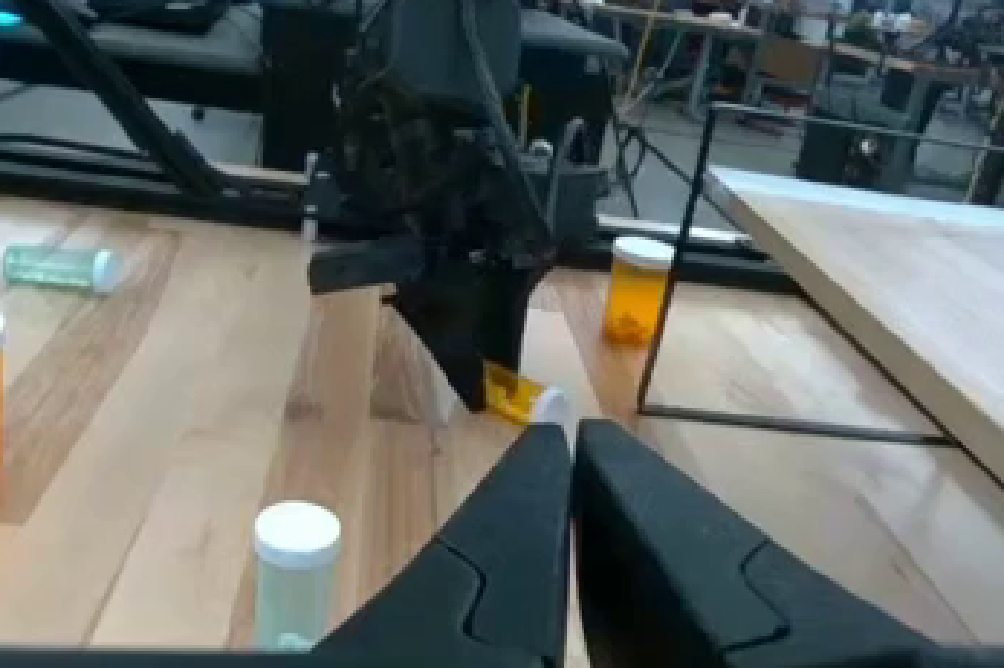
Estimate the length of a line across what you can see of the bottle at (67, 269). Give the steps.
True size ≈ 7.1 cm
Opposite edges: (3, 266), (116, 272)
Size in the image = sqrt((116 - 3)^2 + (272 - 266)^2) = 113 px
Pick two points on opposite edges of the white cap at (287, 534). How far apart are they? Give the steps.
True size ≈ 2.5 cm
Opposite edges: (256, 534), (339, 534)
Size in the image = 339 - 256 = 83 px
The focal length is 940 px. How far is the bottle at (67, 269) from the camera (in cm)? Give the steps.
Distance = focal length * true size / size in the image = 940 * 7.1 / 113 = 59.1 cm
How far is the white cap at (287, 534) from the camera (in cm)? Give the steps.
Distance = focal length * true size / size in the image = 940 * 2.5 / 83 = 28.3 cm
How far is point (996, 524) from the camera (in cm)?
49.1
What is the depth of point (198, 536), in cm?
37.5
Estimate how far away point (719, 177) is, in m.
0.473
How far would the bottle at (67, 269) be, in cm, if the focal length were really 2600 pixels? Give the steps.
Distance = focal length * true size / size in the image = 2600 * 7.1 / 113 = 163.4 cm
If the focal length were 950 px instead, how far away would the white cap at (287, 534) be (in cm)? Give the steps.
Distance = focal length * true size / size in the image = 950 * 2.5 / 83 = 28.6 cm
